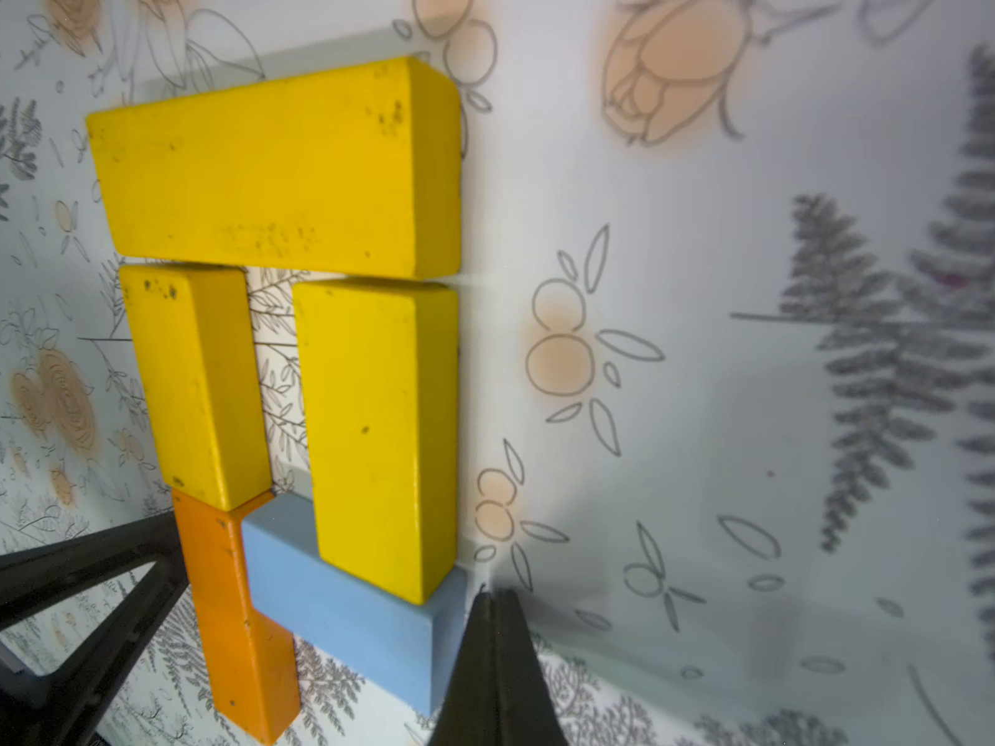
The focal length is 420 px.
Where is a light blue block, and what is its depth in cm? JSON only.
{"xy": [390, 638], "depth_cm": 9.3}
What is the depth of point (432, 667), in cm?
9.1
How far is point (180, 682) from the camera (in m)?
0.20
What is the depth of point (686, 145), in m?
0.06
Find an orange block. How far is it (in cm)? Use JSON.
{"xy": [244, 641], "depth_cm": 12.7}
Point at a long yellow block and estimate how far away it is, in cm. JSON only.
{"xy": [303, 172], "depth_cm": 7.4}
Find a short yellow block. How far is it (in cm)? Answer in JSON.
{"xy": [186, 301], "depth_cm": 9.7}
